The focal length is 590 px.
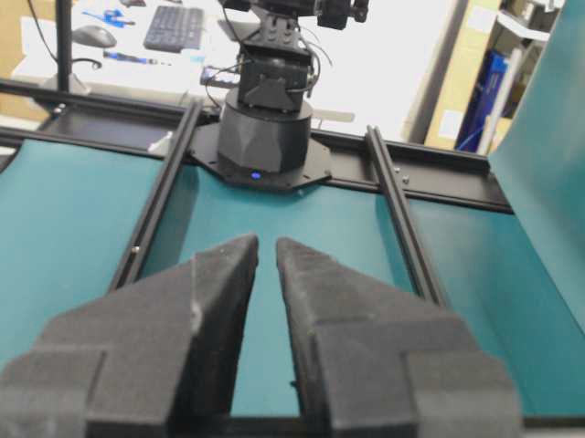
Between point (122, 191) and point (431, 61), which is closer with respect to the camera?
point (122, 191)

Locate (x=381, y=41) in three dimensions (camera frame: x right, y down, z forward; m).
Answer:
(0.354, -0.715, 2.282)

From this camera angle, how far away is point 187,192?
760 millimetres

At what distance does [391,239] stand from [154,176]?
31.9 centimetres

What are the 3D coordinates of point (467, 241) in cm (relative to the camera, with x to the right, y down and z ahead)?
(23.7, 1.9, 79.0)

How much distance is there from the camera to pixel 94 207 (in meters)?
0.692

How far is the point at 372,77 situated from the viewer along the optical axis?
2.342m

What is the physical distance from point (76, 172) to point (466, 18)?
192.3 centimetres

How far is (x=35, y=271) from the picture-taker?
1.895ft

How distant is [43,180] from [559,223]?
23.75 inches

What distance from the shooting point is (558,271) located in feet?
2.138

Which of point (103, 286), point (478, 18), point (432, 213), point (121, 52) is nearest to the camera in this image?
point (103, 286)

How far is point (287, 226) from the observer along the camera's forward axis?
0.737 m

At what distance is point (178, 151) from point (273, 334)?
0.329m

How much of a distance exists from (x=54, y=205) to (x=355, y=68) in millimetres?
1807

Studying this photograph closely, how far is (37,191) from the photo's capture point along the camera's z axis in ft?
2.295

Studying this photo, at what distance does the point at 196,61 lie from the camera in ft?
5.100

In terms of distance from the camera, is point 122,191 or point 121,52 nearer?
point 122,191

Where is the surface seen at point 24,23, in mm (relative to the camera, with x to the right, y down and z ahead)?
(-833, -642, 1863)

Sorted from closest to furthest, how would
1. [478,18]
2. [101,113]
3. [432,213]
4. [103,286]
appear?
[103,286]
[432,213]
[101,113]
[478,18]

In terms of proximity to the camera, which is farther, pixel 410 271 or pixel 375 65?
pixel 375 65

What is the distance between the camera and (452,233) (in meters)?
0.802

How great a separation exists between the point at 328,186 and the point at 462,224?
0.194 metres
